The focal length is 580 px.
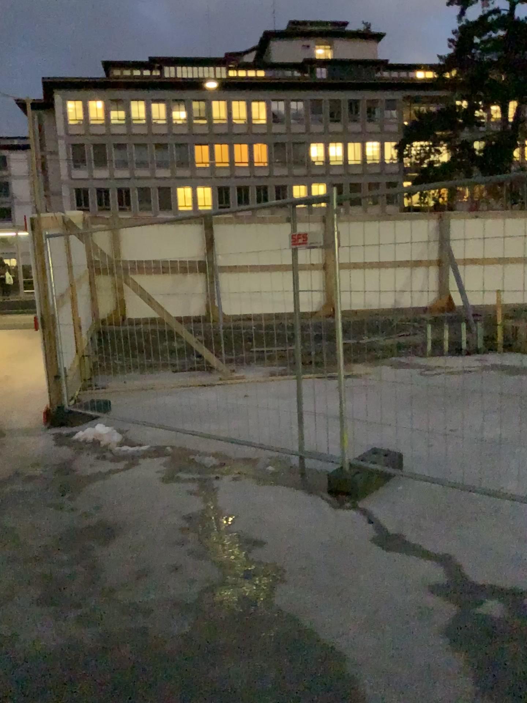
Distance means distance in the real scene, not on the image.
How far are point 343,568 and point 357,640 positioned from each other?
1.86ft

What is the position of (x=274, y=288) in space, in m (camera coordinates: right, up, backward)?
(0.09, 0.40, -4.18)

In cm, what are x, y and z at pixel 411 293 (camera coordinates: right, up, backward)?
(92, 31, -358)

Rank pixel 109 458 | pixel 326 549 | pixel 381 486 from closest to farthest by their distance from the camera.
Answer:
pixel 326 549 → pixel 381 486 → pixel 109 458

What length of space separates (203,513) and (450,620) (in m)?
1.68

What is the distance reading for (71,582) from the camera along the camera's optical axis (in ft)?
9.51

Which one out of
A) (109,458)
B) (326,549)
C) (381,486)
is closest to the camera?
(326,549)

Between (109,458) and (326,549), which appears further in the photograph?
(109,458)

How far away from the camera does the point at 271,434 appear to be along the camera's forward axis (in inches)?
174

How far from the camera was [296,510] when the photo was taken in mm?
3680

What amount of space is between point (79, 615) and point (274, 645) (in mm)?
909

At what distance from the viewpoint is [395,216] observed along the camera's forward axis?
11.7 feet

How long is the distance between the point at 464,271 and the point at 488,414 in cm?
84

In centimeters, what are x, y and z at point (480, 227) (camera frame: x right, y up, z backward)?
(122, 65, -326)

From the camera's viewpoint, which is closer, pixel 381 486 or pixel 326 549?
pixel 326 549

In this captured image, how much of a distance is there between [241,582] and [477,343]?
1855 mm

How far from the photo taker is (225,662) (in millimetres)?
2279

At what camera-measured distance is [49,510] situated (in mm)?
3801

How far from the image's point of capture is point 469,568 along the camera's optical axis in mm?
2918

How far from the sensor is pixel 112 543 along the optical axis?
329 centimetres

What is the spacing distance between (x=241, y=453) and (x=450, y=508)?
172 cm

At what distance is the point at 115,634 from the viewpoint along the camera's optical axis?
8.12ft
